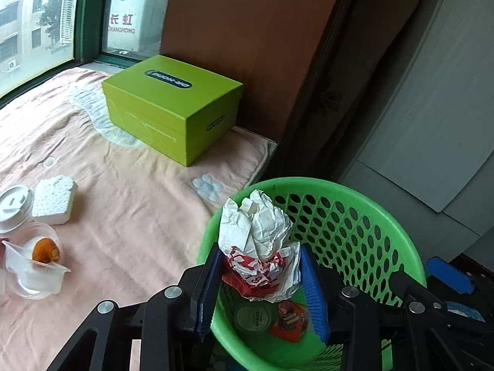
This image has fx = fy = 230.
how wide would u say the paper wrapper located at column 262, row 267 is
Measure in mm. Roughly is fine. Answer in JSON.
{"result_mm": 41}

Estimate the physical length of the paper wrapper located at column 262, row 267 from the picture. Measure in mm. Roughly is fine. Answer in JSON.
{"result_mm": 60}

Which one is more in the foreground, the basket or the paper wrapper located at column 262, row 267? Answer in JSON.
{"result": "paper wrapper"}

